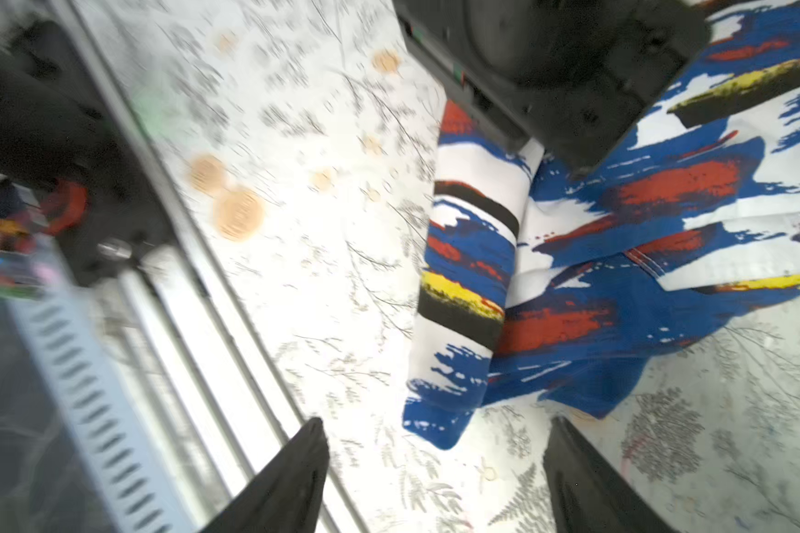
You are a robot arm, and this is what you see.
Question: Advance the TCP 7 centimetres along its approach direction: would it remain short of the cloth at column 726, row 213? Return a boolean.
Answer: true

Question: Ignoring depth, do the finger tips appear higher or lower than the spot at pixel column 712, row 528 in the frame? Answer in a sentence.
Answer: The finger tips are higher in the frame.

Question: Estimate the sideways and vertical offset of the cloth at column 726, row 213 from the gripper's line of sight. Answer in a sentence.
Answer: Slide 19.9 centimetres to the right and 1.9 centimetres up.

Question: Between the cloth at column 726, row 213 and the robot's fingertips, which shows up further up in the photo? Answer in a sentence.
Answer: In the photo, the cloth at column 726, row 213 appears further up.

